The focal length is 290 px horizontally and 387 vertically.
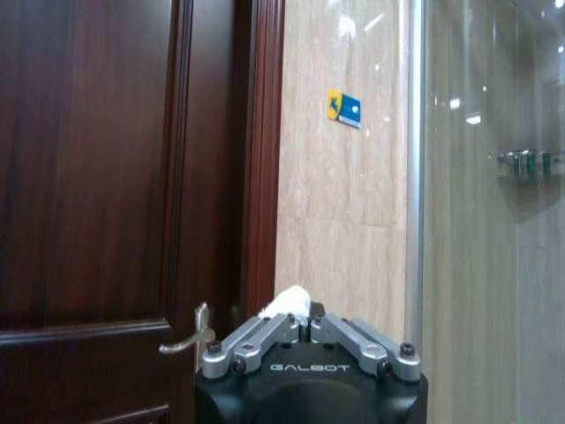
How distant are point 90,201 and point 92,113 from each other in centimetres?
12.8

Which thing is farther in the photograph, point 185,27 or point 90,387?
point 185,27

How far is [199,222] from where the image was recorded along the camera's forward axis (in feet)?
2.144

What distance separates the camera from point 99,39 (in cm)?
55.6

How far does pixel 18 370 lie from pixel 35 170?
0.859 ft

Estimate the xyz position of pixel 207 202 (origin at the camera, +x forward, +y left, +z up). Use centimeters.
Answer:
(66.2, 18.4, 2.1)

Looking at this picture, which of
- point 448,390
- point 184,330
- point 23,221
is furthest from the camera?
point 448,390

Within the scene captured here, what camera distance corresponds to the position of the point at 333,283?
744mm

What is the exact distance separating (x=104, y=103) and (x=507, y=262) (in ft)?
3.171

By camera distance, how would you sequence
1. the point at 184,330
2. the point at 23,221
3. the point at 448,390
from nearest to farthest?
1. the point at 23,221
2. the point at 184,330
3. the point at 448,390

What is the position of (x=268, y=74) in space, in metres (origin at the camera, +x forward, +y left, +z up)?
(0.647, 0.041, 0.236)

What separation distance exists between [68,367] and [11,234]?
0.202 meters

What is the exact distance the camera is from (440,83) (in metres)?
0.905

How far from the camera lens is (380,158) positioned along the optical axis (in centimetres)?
85.1

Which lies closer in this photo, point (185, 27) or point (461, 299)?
point (185, 27)

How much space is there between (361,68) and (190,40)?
1.535 ft

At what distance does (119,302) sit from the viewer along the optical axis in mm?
573

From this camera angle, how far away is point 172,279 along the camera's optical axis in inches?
24.57

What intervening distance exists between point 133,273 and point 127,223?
0.077 meters

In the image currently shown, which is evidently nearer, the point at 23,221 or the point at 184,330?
the point at 23,221

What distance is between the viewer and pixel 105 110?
0.561 metres

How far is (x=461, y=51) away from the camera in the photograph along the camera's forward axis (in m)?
0.910

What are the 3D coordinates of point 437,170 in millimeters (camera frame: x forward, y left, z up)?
(877, -459, 101)
